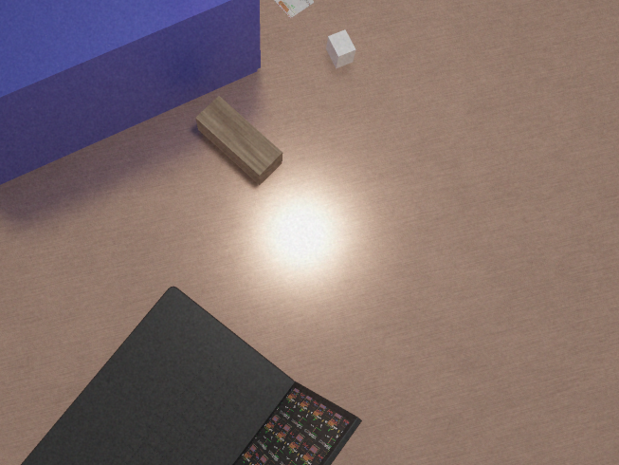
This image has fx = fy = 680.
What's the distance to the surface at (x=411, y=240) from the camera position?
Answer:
Around 1.081 m
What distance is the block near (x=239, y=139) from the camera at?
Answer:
Around 1.057 m
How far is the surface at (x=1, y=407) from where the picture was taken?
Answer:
Around 0.978 m
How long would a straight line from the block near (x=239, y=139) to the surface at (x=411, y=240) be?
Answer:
Around 0.315 m
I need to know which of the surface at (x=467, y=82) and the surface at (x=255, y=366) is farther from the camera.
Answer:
The surface at (x=467, y=82)
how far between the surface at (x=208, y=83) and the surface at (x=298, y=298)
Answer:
Around 0.376 m
